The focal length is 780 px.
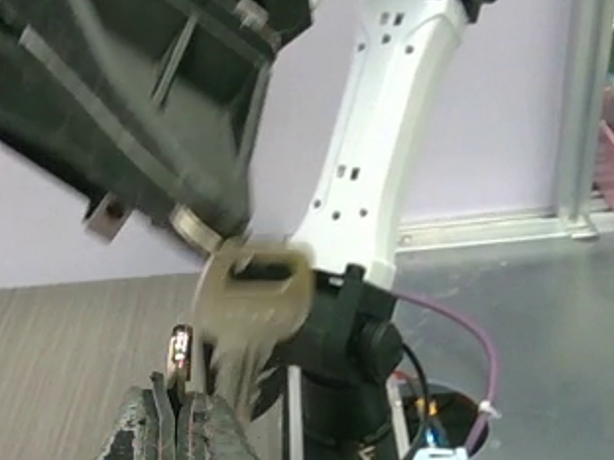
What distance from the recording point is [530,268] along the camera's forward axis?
0.776 metres

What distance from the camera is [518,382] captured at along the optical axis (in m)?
0.634

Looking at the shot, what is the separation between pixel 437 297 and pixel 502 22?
0.846 feet

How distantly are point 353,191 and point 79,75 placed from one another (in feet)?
1.200

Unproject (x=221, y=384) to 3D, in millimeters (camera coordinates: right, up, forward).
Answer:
(-18, -32, 156)

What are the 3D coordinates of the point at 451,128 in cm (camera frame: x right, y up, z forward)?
(14.0, 9.8, 80.9)

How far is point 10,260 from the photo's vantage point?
33.18 inches

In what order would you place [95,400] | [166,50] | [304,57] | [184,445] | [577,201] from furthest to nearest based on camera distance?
[577,201]
[304,57]
[95,400]
[166,50]
[184,445]

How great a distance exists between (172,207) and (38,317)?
2.272 ft

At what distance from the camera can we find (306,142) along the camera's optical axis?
0.808 meters

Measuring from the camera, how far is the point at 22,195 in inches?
31.69

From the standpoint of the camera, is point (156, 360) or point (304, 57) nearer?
point (156, 360)

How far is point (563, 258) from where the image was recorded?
0.785 metres

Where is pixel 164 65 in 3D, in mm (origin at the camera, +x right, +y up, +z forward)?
(-35, 40, 190)

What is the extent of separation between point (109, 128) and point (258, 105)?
0.054 m

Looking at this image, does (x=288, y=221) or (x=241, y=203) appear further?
(x=288, y=221)

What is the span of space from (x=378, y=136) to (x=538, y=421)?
9.88 inches

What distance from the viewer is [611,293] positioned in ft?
2.391

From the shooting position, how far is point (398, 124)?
0.515 metres

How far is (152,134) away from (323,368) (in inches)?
14.95

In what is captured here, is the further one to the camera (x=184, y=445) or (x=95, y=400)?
(x=95, y=400)

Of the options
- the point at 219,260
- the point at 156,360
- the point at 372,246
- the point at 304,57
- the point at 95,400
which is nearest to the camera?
the point at 219,260

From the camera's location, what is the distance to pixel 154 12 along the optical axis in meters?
0.196
